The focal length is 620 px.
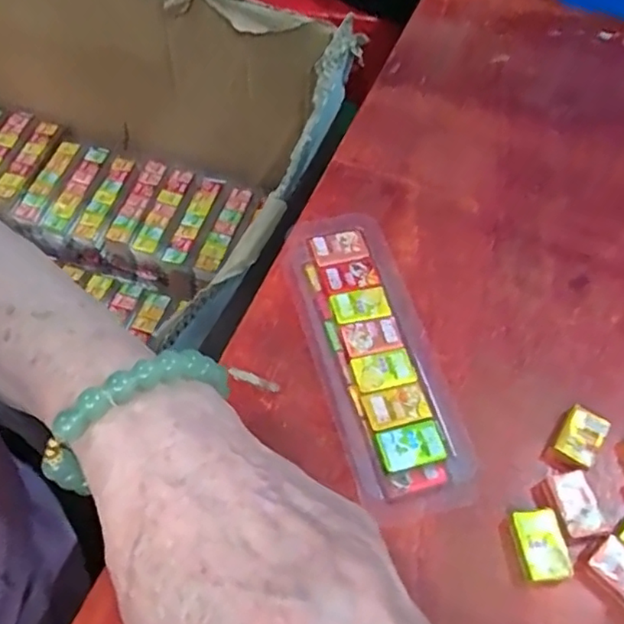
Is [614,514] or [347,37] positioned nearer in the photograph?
[614,514]

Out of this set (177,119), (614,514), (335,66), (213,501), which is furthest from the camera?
(177,119)

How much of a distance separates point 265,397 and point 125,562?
0.351 feet

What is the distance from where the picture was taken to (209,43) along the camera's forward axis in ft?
1.928

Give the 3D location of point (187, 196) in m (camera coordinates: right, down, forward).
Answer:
(-0.142, -0.133, 0.708)

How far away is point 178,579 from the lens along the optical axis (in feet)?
0.544

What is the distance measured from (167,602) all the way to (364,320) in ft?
0.472

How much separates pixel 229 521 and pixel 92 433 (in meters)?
0.054

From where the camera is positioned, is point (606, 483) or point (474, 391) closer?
point (606, 483)

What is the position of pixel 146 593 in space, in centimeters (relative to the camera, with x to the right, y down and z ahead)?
(-4.5, 7.7, 16.9)

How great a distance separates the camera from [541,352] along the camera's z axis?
0.291m

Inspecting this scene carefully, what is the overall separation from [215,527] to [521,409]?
0.160 metres

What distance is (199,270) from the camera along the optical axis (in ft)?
2.136

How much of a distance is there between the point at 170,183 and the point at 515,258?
1.617 ft

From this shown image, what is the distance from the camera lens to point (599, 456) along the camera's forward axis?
0.845 ft

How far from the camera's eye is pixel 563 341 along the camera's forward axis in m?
0.294

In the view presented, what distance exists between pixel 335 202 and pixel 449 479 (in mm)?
159

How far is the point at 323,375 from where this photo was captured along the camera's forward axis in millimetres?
270

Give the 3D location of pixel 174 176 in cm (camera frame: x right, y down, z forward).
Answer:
(-16.1, -15.9, 72.4)

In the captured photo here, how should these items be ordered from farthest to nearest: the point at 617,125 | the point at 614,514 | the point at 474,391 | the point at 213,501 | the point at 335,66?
1. the point at 335,66
2. the point at 617,125
3. the point at 474,391
4. the point at 614,514
5. the point at 213,501

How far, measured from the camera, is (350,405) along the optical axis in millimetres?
260

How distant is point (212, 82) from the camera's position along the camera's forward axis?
24.21 inches

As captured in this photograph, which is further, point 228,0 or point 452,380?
point 228,0
